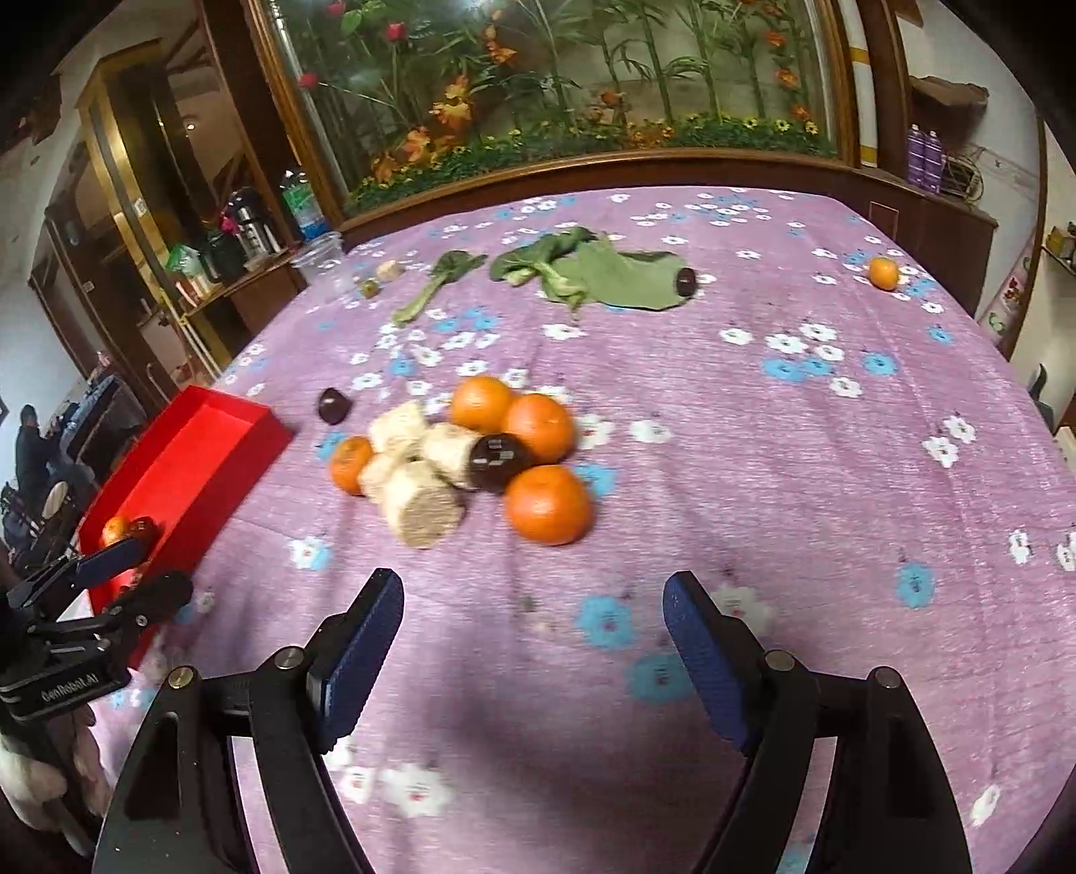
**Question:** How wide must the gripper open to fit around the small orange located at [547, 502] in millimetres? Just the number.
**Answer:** 34

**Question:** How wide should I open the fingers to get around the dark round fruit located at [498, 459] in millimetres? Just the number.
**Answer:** 29

